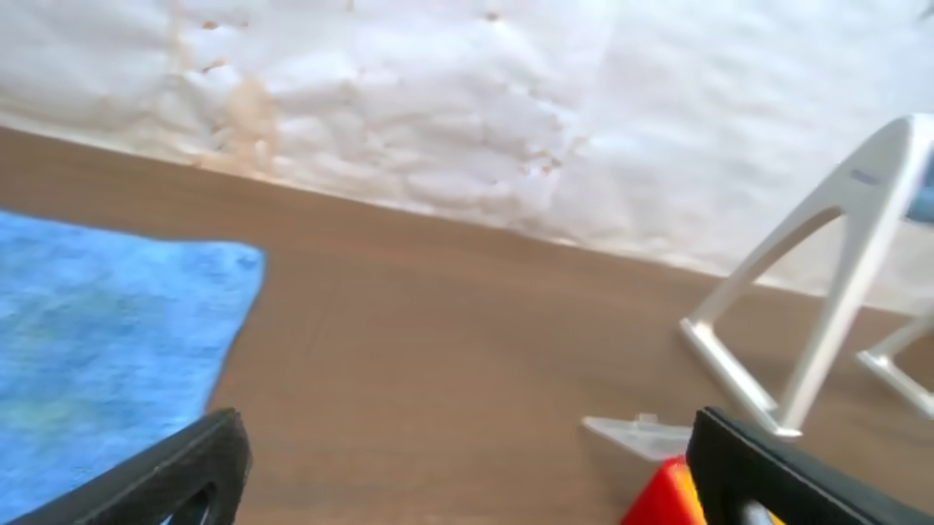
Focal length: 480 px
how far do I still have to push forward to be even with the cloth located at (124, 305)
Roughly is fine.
About 20 cm.

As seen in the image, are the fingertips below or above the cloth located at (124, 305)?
In the image, the fingertips are below the cloth located at (124, 305).

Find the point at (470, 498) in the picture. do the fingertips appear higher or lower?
In the picture, the fingertips appear higher than the point at (470, 498).

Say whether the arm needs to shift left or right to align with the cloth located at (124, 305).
The cloth located at (124, 305)? left.

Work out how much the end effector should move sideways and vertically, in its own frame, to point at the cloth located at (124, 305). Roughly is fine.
You'd move 25 cm to the left and 10 cm down.

